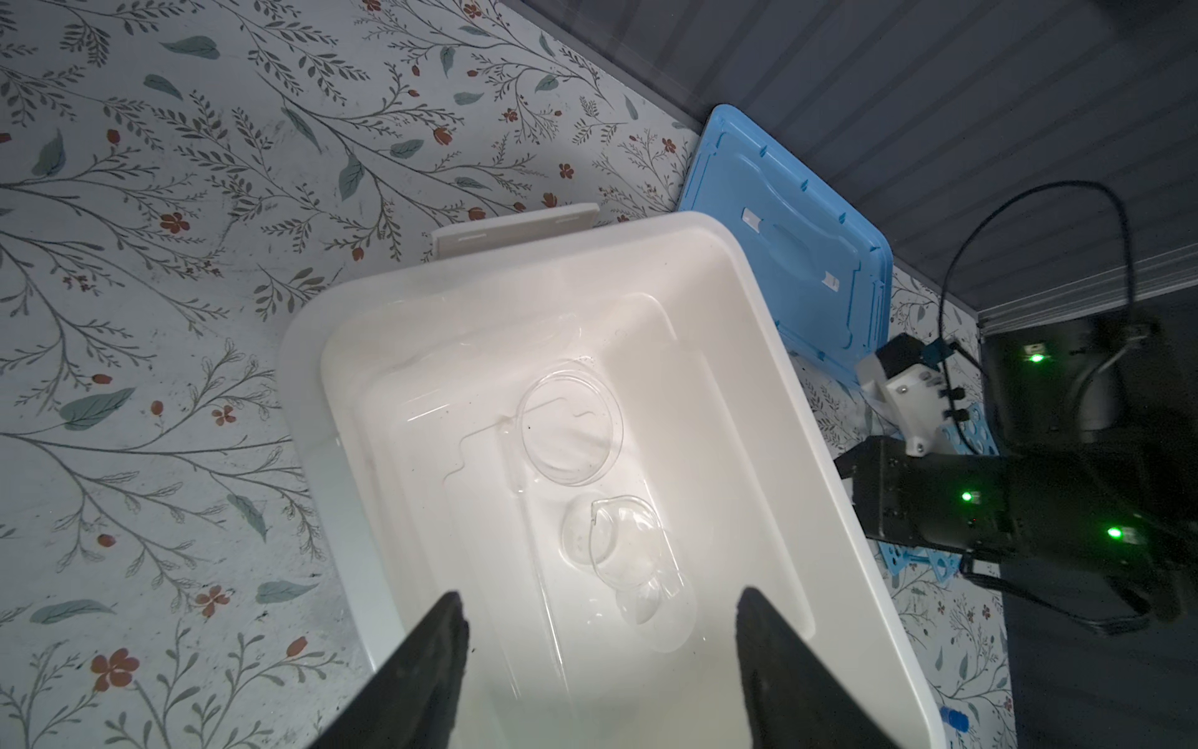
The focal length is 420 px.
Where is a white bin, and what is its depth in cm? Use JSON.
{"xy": [310, 351], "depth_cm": 15.0}
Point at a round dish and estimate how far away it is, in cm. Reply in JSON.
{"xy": [569, 429], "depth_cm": 36.4}
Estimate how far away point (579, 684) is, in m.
0.323
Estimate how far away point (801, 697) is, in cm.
6.5
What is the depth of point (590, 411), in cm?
37.6
